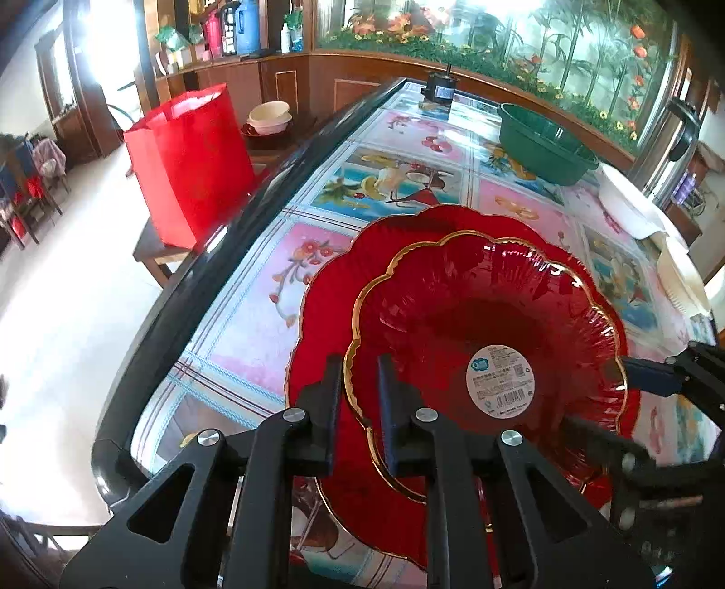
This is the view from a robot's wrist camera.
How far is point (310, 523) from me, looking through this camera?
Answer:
approx. 9.9 centimeters
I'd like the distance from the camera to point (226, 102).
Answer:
approx. 39.4 centimeters
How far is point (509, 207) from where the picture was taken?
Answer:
approx. 24.8 centimeters
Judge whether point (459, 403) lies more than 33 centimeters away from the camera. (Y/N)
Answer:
N
